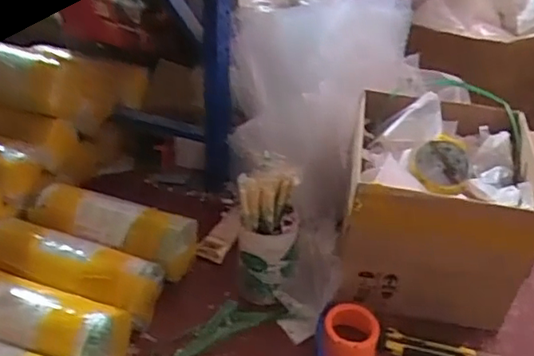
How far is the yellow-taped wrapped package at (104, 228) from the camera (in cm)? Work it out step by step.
Opposite edges: (42, 190), (195, 256)
Physical span ~ 25.2 cm
Span in pixels = sqrt((195 - 42)**2 + (256 - 190)**2) = 167 px
Focal length ~ 580 px
Depth = focal length * physical span / span in pixels = 580 * 25.2 / 167 = 87.5 cm
